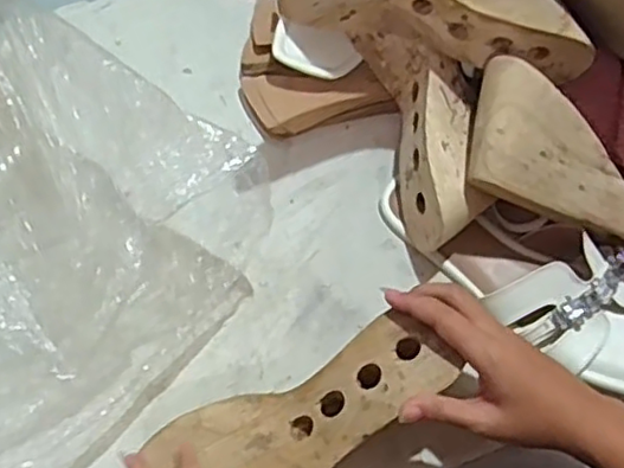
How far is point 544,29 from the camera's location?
1.642ft

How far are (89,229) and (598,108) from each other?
408 millimetres

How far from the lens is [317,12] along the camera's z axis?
1.647 feet

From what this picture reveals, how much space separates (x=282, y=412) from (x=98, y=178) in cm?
25.1

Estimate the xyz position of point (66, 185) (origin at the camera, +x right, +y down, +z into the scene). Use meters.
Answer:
(-0.197, -0.040, 0.607)

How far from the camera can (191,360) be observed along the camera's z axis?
0.550 metres

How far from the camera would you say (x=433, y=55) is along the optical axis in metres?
0.553

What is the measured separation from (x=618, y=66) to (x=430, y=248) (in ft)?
0.654

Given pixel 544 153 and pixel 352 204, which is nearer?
pixel 544 153

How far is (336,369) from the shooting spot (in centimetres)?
48.5

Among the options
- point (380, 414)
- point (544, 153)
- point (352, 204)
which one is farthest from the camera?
point (352, 204)

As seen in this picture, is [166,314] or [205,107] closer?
[166,314]

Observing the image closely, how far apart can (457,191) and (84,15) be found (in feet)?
1.291

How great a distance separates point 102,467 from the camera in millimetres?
519

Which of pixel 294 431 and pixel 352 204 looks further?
pixel 352 204

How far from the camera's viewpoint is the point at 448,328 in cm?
44.8

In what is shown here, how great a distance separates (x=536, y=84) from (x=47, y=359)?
38.4 centimetres

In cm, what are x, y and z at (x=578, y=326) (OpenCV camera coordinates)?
(18.9, 6.5, 51.7)

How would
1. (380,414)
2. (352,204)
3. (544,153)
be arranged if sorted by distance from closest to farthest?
(380,414) → (544,153) → (352,204)

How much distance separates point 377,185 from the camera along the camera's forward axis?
600 mm

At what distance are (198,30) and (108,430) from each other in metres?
0.361

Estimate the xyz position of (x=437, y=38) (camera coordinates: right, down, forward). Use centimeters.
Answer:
(9.3, -14.4, 54.0)

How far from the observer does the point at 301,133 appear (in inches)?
24.49
